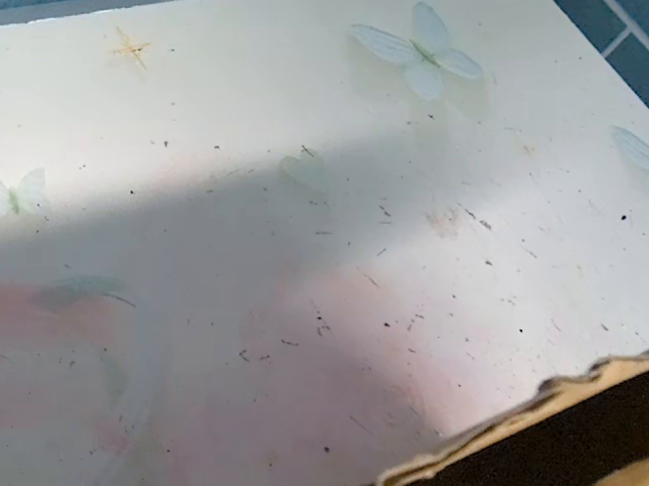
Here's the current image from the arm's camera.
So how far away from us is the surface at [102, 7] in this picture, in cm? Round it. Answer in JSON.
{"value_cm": 47}
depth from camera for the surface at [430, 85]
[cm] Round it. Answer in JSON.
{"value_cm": 59}
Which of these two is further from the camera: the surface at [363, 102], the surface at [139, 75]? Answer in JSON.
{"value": "surface at [363, 102]"}
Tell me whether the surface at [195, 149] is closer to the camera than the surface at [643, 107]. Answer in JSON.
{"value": true}
